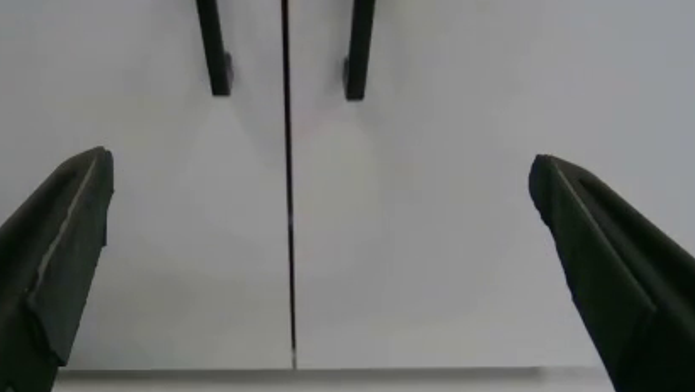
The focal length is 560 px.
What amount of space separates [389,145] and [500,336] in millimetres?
342

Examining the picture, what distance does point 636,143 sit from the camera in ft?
1.353

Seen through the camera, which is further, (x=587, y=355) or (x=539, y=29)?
(x=587, y=355)

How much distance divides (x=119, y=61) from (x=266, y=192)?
0.154 metres

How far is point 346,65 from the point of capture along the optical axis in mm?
332

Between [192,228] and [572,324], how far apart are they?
0.418 meters

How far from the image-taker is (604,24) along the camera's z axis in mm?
335

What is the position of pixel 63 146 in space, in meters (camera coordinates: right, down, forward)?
(-0.211, -0.037, 0.387)

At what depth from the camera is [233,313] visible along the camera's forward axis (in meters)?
0.589

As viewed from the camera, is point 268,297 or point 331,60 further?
point 268,297

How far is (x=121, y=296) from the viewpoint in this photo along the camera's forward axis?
1.819 feet

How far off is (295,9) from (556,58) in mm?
163

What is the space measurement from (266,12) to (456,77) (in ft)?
0.417

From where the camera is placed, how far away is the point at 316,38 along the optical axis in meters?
0.329

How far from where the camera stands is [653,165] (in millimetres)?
432

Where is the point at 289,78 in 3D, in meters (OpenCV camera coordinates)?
(-0.039, -0.076, 0.353)

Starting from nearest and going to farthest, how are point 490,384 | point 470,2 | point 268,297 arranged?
1. point 470,2
2. point 268,297
3. point 490,384

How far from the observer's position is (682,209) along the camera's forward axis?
0.474 m

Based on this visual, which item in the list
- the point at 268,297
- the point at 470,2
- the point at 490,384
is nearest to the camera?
the point at 470,2

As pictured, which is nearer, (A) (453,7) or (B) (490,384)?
(A) (453,7)

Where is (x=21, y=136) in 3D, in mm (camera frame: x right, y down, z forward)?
(-238, -44, 377)

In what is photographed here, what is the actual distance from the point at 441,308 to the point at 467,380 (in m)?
0.270

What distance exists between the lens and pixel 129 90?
35.1cm
